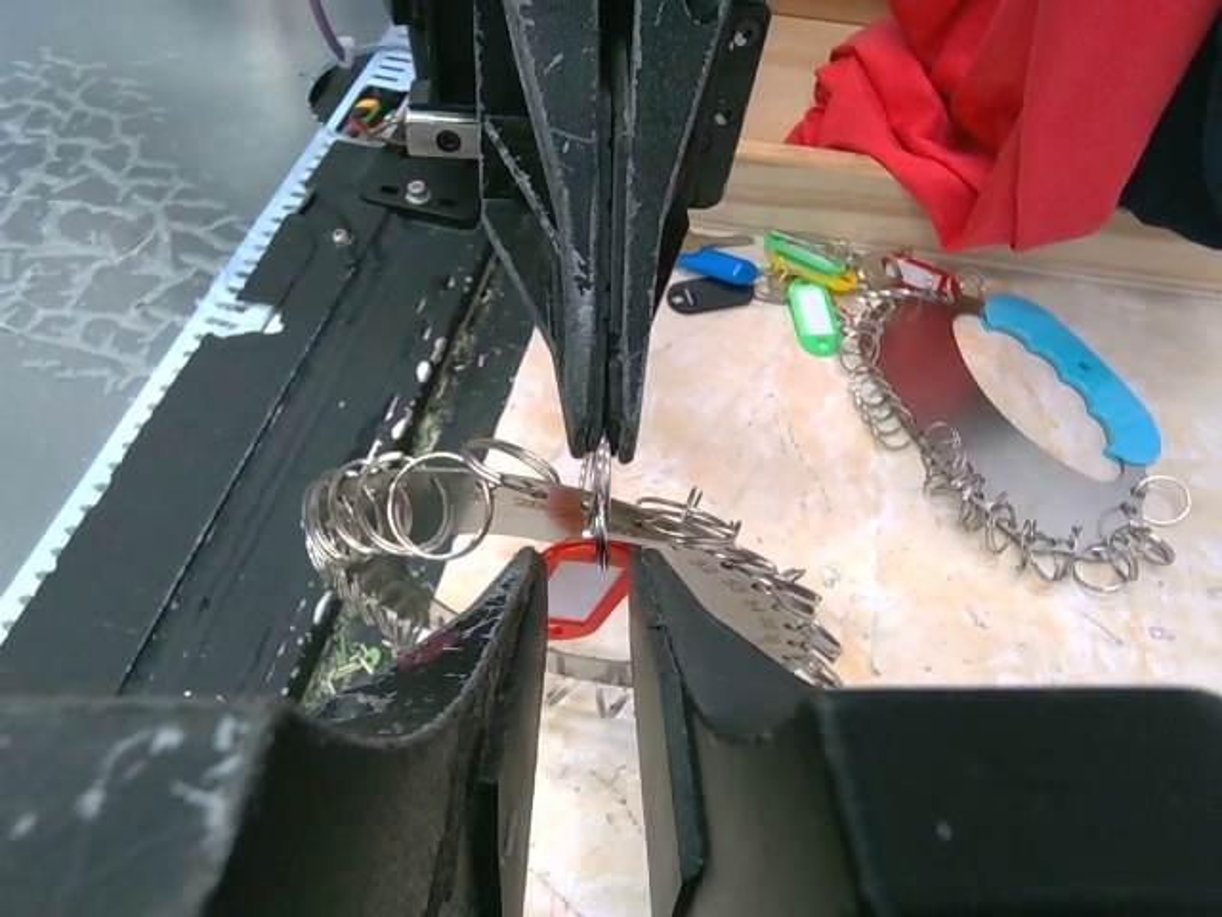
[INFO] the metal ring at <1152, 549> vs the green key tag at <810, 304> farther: The green key tag
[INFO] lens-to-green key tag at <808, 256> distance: 411 mm
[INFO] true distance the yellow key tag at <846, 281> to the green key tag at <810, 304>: 30 mm
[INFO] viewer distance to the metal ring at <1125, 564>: 337 mm
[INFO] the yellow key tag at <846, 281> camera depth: 410 mm
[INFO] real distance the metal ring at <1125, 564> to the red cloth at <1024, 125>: 200 mm
